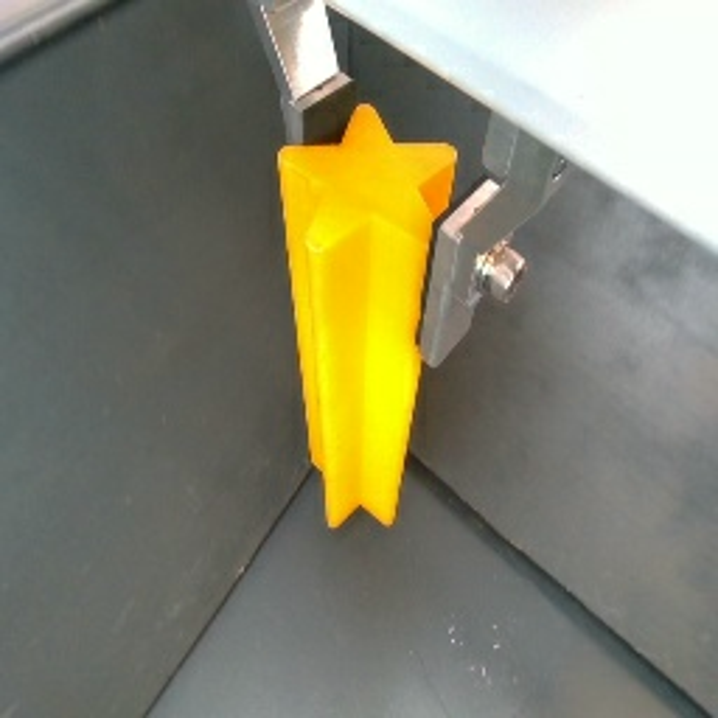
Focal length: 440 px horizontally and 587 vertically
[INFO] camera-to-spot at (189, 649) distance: 23.4 cm.
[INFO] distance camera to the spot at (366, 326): 15.3 cm.
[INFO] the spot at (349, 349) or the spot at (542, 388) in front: The spot at (349, 349).
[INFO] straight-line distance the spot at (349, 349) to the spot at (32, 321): 14.2 cm.
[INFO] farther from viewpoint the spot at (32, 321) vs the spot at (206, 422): The spot at (206, 422).
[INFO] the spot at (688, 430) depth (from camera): 21.9 cm.
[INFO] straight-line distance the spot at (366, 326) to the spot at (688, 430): 18.1 cm.
